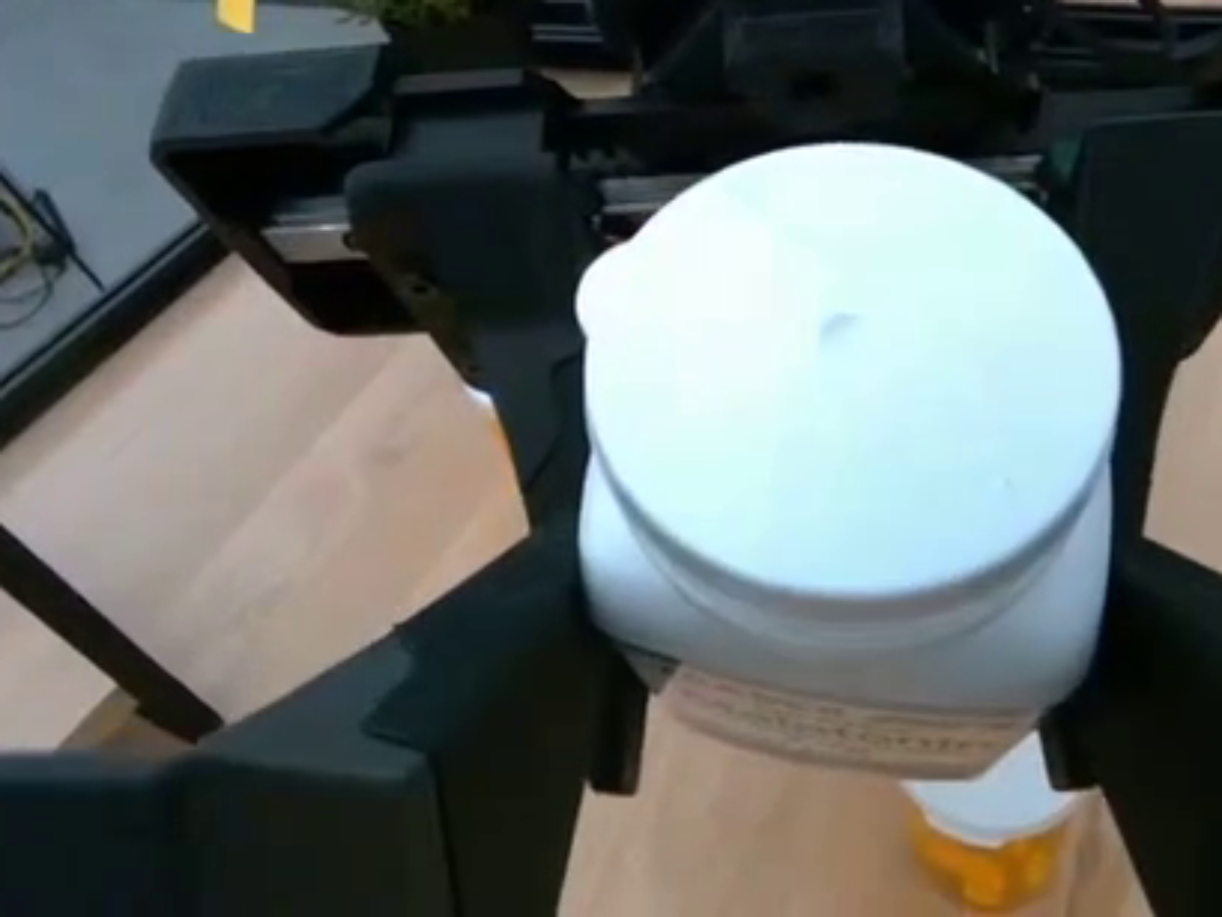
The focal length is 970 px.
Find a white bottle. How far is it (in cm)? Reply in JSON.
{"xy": [853, 359], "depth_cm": 7.1}
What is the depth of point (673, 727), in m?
0.30
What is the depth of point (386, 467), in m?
0.40
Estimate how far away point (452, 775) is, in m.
0.06
